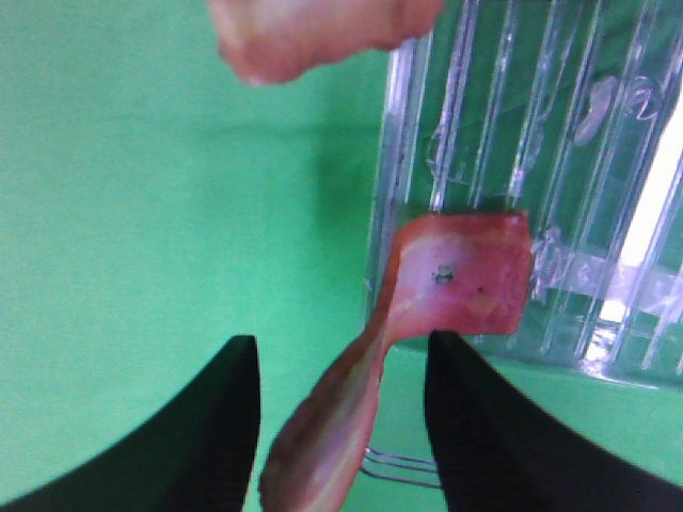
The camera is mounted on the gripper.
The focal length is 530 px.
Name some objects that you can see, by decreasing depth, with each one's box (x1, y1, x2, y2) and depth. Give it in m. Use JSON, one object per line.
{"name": "pink rubbery strip", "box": [259, 213, 530, 512], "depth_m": 0.167}
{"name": "clear plastic box", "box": [363, 0, 683, 486], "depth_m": 0.148}

